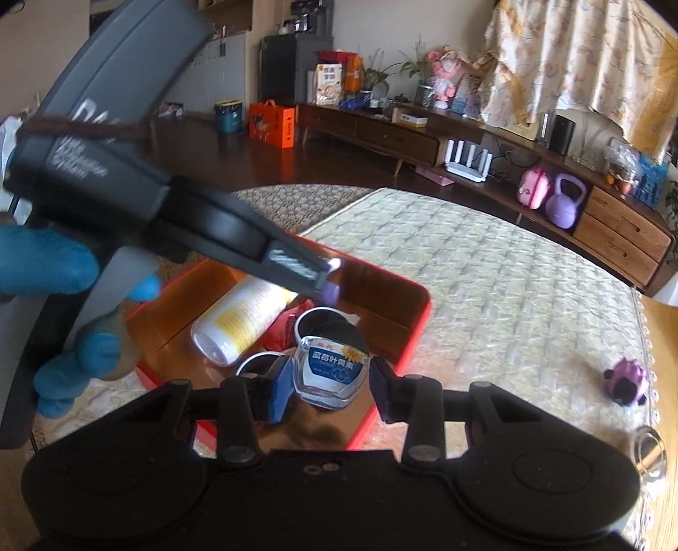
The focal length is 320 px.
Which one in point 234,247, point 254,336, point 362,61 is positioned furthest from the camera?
point 362,61

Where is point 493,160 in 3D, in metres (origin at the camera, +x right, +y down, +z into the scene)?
(0.968, -0.782, 1.610)

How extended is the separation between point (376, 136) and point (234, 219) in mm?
1926

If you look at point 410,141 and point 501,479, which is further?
point 410,141

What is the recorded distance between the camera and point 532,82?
3.667ft

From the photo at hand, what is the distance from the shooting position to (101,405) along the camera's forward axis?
0.668 feet

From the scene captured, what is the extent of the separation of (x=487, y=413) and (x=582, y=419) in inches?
10.50

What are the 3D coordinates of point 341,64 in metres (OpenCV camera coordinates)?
(0.061, -1.628, 1.864)

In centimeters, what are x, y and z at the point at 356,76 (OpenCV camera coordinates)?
(17.0, -153.5, 189.2)

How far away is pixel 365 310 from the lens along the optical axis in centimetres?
29.9

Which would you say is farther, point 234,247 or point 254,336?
point 254,336

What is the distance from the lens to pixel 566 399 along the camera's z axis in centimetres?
23.6

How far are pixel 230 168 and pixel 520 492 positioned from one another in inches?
83.77

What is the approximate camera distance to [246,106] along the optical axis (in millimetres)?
2439

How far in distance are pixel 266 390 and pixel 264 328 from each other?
0.494 feet

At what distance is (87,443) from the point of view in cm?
4.8

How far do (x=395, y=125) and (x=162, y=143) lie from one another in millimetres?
2136

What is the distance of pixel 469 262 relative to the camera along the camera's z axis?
0.392 m

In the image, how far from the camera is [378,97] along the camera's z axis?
1902mm

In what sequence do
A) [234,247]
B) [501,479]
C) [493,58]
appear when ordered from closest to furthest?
[501,479]
[234,247]
[493,58]

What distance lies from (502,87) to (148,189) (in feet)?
6.098

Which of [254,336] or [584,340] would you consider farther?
[584,340]

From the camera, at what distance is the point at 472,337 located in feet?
0.963
